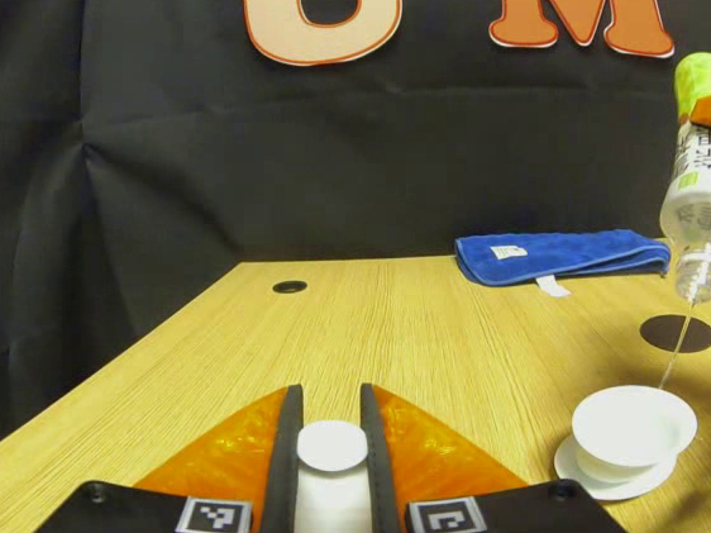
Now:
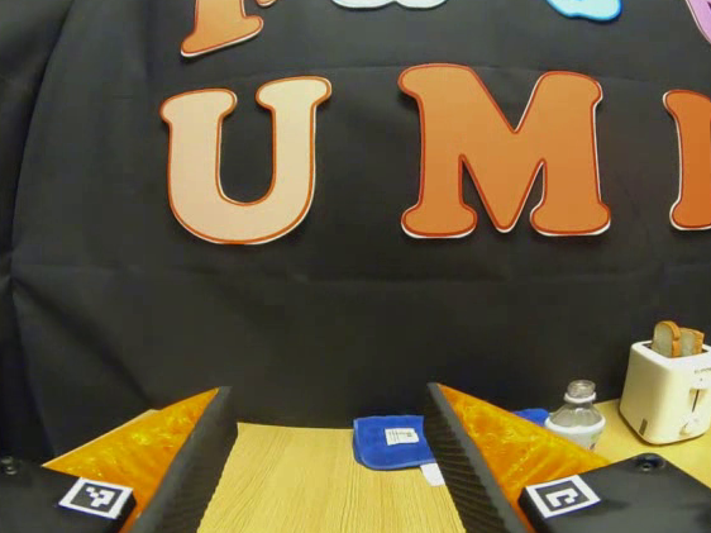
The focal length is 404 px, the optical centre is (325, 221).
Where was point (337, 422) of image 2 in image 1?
[437, 247]
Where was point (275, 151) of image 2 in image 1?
out of view
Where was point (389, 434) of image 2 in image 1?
[495, 251]
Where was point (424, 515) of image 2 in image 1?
[562, 324]
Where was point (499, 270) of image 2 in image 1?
[583, 80]
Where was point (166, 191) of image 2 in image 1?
[245, 28]
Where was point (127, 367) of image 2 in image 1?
[216, 217]
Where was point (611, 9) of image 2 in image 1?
out of view
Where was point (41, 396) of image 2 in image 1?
[125, 270]
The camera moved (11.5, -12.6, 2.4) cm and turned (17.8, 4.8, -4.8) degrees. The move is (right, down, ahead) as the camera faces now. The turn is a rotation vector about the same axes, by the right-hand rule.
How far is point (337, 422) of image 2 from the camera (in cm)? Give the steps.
Match in image 1: (437, 247)
Lens distortion: too large to triangulate
Estimated depth: about 65.5 cm
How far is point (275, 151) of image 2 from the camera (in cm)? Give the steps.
Match in image 1: out of view, so can't triangulate
Estimated depth: about 67.7 cm
